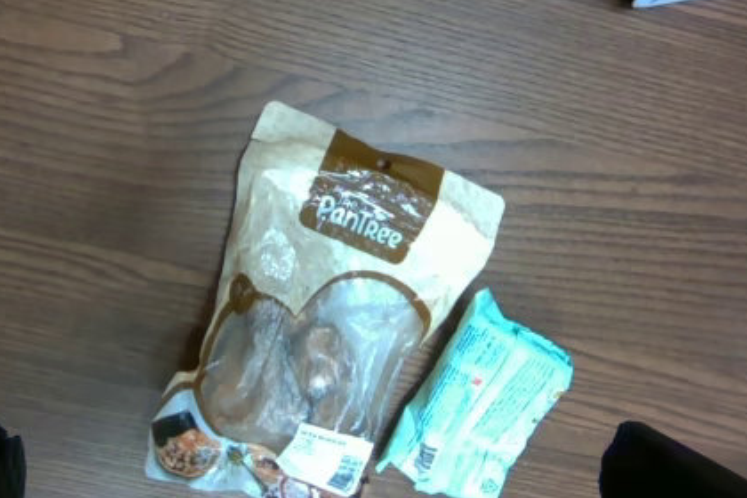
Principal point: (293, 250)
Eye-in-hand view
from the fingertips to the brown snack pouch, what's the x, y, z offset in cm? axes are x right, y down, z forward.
4.2, -4.6, 24.0
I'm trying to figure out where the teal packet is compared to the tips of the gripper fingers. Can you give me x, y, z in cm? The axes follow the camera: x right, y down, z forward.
11.9, 4.7, 24.3
